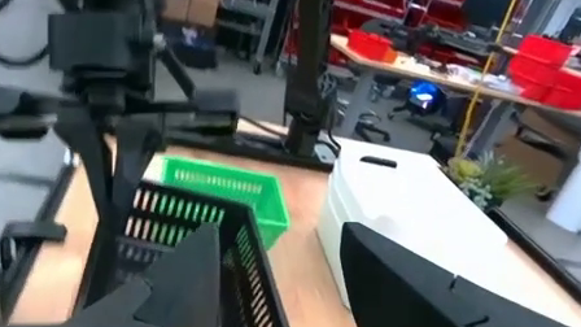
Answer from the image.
<question>does the green basket seen at (209, 178) fall within 700 mm of gripper tips</question>
<answer>Yes.</answer>
<question>What's the distance from the claw tips to the black slotted plastic basket seen at (173, 209) in millimeters? Use a full sentence.</question>
<answer>The black slotted plastic basket seen at (173, 209) is located 318 mm from the end effector's fingertips.</answer>
